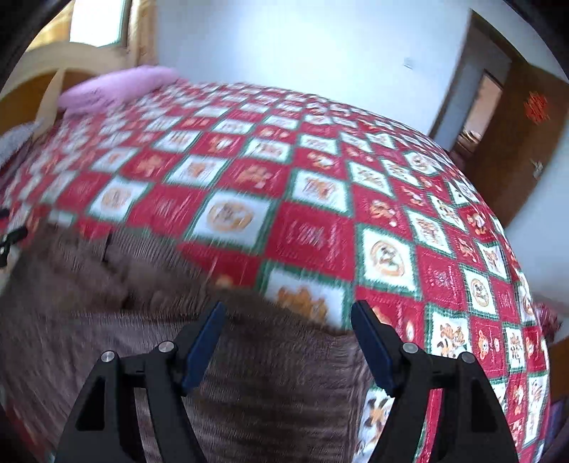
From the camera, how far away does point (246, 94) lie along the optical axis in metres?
0.680

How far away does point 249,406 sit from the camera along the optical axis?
118 millimetres

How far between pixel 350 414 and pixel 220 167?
0.351 meters

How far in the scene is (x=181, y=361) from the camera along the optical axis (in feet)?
0.208

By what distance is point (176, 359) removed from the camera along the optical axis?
0.064 metres

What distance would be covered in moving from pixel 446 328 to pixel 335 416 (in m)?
0.170

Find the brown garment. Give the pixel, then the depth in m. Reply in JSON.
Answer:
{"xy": [249, 374], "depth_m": 0.132}

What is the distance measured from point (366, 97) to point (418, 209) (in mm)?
1681

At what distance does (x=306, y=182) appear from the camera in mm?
310

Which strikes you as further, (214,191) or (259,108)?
(259,108)

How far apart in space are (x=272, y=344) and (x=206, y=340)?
0.077 m

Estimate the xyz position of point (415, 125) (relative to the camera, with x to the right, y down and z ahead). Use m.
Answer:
(1.189, -1.094, 1.538)

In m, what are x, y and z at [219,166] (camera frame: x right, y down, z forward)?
(-0.107, -0.124, 0.319)

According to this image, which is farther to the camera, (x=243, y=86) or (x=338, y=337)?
(x=243, y=86)

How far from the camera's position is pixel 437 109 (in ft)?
4.450

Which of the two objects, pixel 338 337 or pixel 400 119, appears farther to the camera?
pixel 400 119

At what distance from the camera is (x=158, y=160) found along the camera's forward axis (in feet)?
1.031

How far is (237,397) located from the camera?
12.1 centimetres
